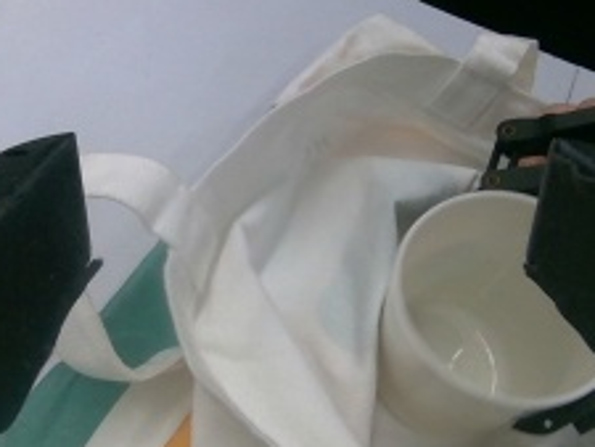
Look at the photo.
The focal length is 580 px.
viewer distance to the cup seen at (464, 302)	257mm.
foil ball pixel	Can't see any foil ball.
